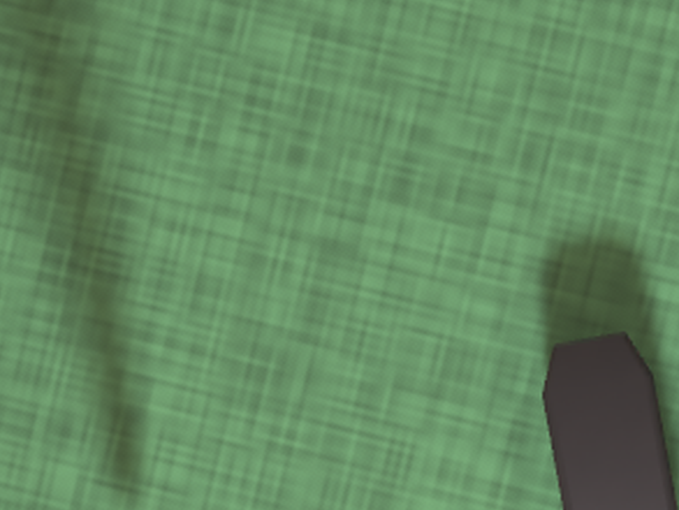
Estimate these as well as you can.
Can you tell how far the plug near (619,501) is from the camera?
[a] 11.2 centimeters
[b] 20.0 centimeters
[c] 6.3 centimeters
[d] 3.5 centimeters
a
What's the range from the camera to pixel (103,98)?
[a] 64.8 centimeters
[b] 14.5 centimeters
[c] 30.7 centimeters
b
Find the distance between pixel (107,487) and the camera.
[a] 8.1 centimeters
[b] 4.6 centimeters
[c] 2.6 centimeters
[d] 14.4 centimeters
d
